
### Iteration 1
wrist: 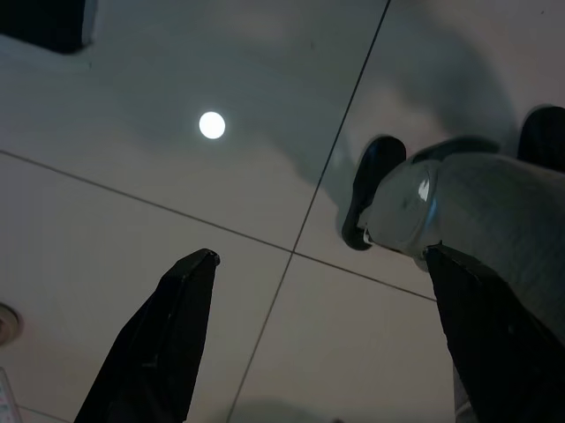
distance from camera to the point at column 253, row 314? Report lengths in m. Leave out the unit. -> 0.645
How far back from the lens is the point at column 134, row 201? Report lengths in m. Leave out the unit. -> 0.592

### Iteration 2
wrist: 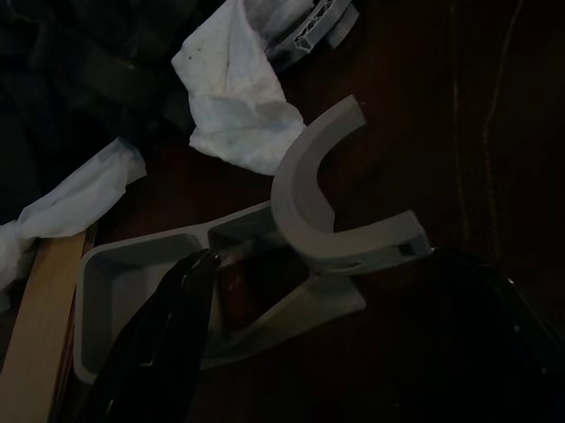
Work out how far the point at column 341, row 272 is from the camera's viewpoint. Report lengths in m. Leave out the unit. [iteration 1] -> 0.624
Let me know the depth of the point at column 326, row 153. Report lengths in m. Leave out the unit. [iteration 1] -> 0.558
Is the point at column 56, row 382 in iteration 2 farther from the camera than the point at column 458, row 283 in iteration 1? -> Yes
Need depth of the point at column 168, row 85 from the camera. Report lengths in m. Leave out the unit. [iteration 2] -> 0.181
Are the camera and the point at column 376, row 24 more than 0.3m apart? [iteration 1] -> Yes
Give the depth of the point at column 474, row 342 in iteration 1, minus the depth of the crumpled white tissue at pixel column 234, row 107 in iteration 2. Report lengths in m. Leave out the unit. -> -0.063
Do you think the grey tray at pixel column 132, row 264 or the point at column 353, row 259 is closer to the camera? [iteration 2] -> point at column 353, row 259
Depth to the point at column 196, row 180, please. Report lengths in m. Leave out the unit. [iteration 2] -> 0.176
